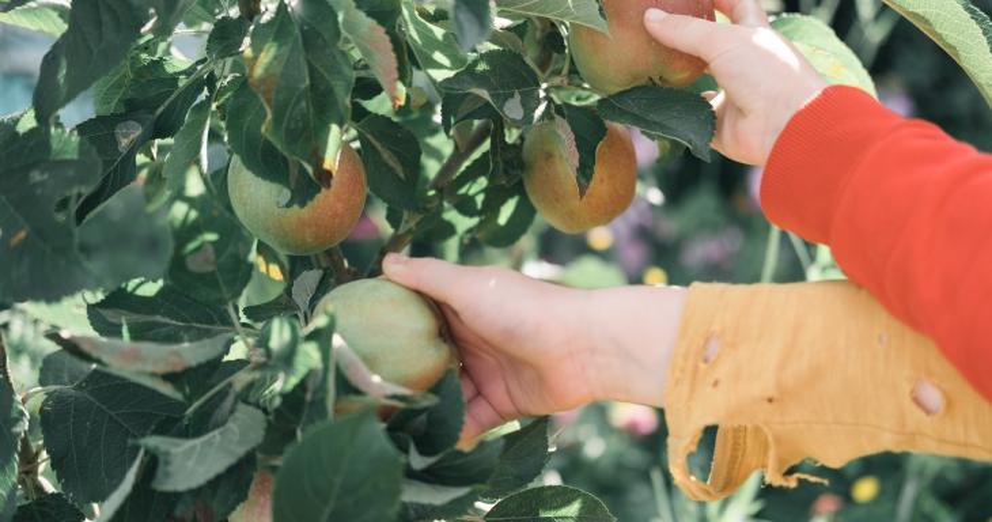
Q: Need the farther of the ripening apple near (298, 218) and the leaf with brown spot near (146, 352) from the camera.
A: ripening apple
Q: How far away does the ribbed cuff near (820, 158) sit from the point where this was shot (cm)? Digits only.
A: 85.4
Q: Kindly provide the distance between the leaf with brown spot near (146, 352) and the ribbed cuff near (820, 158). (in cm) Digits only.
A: 33.9
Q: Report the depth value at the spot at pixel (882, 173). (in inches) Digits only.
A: 32.0
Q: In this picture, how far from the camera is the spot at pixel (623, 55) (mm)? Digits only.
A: 908
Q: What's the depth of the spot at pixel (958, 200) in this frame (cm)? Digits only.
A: 78.2
